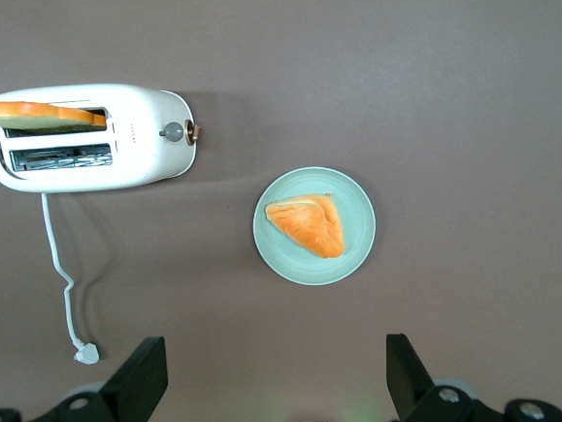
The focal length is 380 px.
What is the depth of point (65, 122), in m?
0.436
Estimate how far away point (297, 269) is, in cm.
63.4
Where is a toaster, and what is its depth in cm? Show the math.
Position in the image: (145, 145)
Edge pixels: (90, 85), (95, 190)
Apparent size = sqrt((95 - 90)**2 + (190 - 85)**2) = 105 px
Real size ~ 12.7 cm
Distance from the camera = focal length * real size / apparent size = 380 * 12.7 / 105 = 46.0 cm
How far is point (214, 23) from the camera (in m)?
0.577
